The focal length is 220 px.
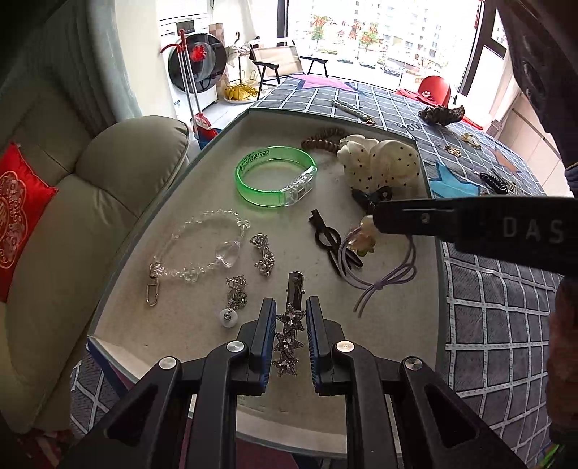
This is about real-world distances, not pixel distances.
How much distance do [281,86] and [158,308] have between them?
1.557 feet

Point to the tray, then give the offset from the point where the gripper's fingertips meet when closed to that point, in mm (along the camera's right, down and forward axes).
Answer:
(202, 173), offset (-83, -104, 60)

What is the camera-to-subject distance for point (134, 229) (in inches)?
14.44

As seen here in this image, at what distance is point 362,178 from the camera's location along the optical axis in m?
0.181

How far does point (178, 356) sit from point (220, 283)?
0.060 meters

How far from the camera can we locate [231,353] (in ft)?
0.240

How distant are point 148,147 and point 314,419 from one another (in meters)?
0.516

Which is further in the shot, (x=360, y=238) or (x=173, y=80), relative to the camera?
(x=173, y=80)

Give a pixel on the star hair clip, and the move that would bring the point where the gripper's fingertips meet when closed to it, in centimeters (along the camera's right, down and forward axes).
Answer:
(288, 337), offset (-0.1, 1.9, -0.7)

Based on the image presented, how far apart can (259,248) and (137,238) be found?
94mm

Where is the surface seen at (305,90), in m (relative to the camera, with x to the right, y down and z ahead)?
(0.030, -0.323, 0.379)

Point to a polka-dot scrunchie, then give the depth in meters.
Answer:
[383,162], 0.170 meters

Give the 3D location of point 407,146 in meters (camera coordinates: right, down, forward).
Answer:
(0.101, -0.088, 0.162)

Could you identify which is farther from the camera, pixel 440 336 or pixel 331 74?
pixel 331 74

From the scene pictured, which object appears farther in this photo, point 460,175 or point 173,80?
point 173,80

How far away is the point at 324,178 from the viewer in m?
0.208

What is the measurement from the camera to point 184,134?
41.9 cm

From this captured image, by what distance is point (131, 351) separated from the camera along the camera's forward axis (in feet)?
0.387

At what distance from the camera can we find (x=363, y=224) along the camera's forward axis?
15.2cm

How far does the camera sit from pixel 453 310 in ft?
0.464

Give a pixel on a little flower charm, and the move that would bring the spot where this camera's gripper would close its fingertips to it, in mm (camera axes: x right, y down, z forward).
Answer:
(365, 235), offset (52, -43, 19)

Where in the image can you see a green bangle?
[276, 177]

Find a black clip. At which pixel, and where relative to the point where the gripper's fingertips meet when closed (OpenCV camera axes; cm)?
(331, 238), offset (3.0, -4.1, 3.7)
